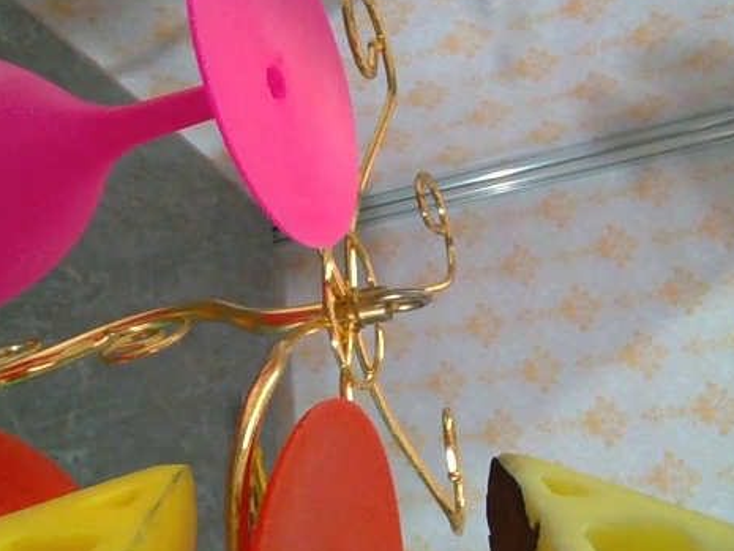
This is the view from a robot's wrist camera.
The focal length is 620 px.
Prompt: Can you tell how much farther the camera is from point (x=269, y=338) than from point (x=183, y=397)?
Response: About 8 in

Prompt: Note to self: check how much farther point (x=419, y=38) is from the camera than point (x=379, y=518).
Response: About 19 in

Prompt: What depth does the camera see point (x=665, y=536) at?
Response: About 3 in

